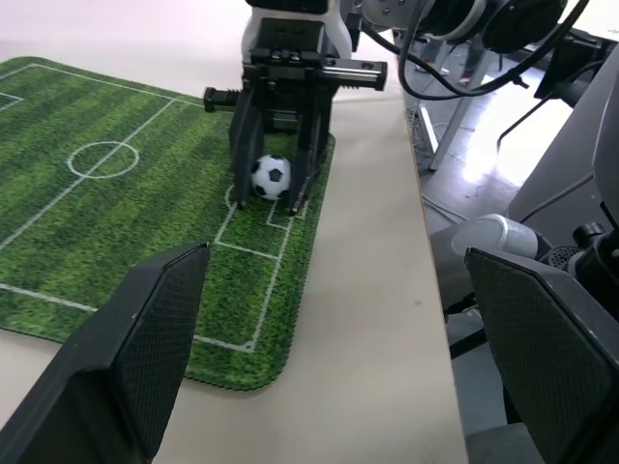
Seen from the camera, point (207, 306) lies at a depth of 14.4 cm.
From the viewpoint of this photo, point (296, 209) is 18.8 cm away.
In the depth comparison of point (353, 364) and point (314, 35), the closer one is point (353, 364).
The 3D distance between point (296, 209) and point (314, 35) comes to 9.3 cm.
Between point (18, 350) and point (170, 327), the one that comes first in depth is point (170, 327).
